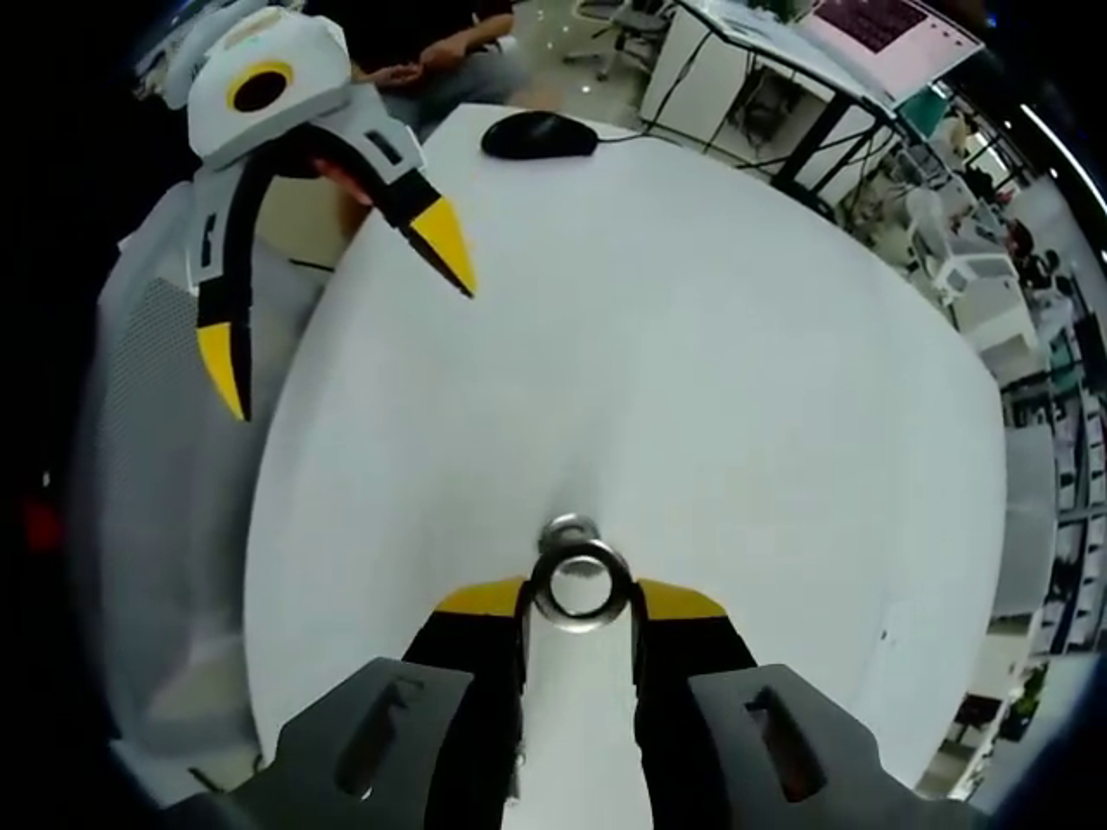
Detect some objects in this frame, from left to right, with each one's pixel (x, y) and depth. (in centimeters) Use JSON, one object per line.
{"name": "black computer mouse", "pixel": [531, 134], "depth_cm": 25.4}
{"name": "white desk", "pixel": [659, 344], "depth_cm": 24.9}

